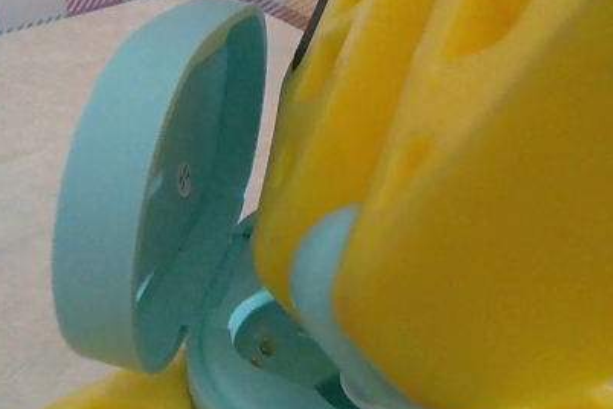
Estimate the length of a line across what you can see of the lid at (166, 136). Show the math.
True span ~ 4.3 cm
Edge pixels: (110, 362), (200, 1)
Apparent span = sqrt((200 - 110)**2 + (362 - 1)**2) = 372 px
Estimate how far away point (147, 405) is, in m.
0.067
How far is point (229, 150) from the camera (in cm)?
10.0
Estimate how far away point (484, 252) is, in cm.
4.0
